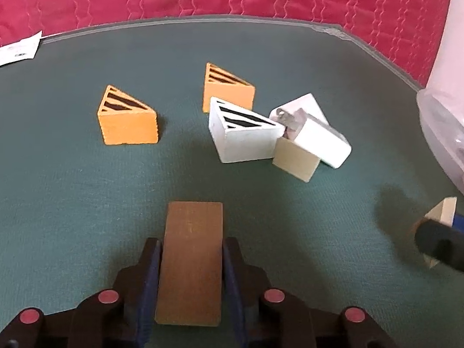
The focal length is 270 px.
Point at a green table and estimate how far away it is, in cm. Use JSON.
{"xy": [18, 217], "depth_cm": 15.0}
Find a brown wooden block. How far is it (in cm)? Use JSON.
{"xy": [192, 261], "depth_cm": 11.4}
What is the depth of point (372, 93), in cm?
28.2
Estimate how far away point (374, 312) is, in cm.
11.3
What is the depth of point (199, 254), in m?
0.12
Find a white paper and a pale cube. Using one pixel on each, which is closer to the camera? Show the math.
White paper: at (5, 60), depth ≈ 32.8 cm
Pale cube: at (295, 158), depth ≈ 17.4 cm
Compare the depths: 17.4 < 32.8
Closer: pale cube
